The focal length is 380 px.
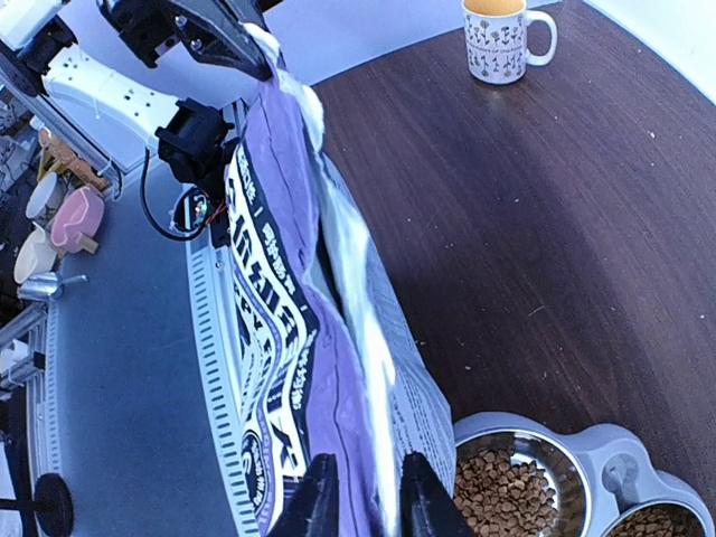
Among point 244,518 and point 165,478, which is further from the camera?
point 165,478

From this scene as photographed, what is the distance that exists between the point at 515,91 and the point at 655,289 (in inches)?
12.92

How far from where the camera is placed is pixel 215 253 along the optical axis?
0.480 m

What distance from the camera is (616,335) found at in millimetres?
311

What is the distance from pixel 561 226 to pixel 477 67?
0.268m

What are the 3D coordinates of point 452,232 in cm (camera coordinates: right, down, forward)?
(9.7, -3.7, 40.7)

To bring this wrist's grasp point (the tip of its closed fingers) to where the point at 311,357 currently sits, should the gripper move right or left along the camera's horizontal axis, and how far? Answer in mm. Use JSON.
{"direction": "left", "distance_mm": 21}

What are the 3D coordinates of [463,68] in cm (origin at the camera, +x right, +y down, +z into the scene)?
(15.5, -30.4, 51.8)

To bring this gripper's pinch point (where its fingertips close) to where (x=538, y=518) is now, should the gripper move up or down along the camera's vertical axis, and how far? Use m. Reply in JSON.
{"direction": "down", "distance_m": 0.148}

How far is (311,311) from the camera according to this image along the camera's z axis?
15.2 centimetres

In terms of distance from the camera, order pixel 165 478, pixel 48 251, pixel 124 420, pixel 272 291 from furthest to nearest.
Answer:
1. pixel 48 251
2. pixel 124 420
3. pixel 165 478
4. pixel 272 291

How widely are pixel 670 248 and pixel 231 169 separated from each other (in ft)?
1.428

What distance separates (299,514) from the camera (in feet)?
0.200

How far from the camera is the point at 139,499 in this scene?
35.7 centimetres

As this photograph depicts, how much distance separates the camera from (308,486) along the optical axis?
0.232ft

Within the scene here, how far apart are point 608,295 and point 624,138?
22.9 centimetres

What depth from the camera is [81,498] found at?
37.4 cm

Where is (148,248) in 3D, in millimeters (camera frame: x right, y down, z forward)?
(-333, -26, 524)

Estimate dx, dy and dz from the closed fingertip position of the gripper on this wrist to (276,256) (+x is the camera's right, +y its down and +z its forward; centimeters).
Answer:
(-4.0, -5.9, 7.2)

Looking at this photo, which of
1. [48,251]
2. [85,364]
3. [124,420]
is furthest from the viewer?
[48,251]

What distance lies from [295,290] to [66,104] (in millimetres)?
654

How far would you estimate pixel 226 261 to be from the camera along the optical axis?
469mm

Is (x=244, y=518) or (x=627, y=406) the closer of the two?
(x=627, y=406)

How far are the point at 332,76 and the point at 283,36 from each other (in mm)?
110

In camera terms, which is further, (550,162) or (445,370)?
(550,162)

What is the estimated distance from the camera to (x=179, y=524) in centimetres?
33.4

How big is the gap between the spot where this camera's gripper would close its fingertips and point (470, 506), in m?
0.230
